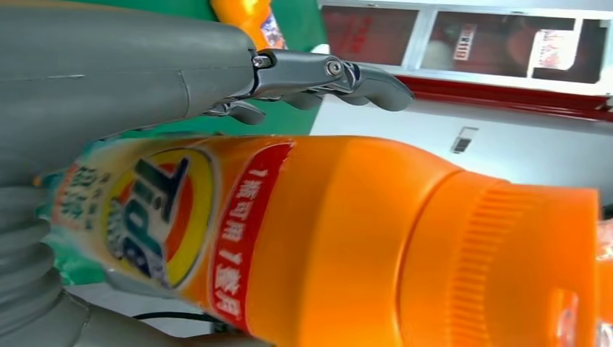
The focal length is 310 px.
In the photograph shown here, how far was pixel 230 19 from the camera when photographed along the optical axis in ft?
1.289
